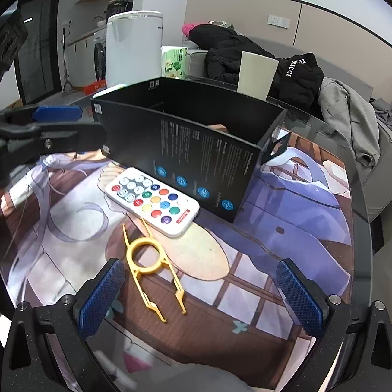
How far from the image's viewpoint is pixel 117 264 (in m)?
0.099

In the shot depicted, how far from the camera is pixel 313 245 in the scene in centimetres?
14.2

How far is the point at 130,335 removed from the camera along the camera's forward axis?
8.6cm

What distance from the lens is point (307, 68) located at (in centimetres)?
55.0

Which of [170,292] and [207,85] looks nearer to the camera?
[170,292]

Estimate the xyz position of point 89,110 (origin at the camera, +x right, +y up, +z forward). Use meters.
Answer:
(-0.240, 0.198, 0.335)

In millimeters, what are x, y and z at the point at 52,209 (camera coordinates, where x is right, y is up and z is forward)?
(-144, -10, 144)

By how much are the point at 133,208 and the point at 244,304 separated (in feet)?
0.369

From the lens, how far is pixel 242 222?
15.4 centimetres

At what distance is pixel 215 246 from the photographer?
0.136m

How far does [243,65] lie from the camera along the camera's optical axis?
32.6 cm

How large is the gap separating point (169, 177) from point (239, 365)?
0.509 feet

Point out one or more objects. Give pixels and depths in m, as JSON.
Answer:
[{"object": "black open box", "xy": [192, 144], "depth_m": 0.124}, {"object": "white remote", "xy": [151, 200], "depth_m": 0.153}]

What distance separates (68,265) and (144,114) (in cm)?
13.1

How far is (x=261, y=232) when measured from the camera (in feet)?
0.485

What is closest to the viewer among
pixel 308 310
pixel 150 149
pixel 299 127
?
pixel 308 310

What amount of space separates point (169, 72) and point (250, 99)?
1.257 ft

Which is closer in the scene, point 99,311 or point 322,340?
point 322,340
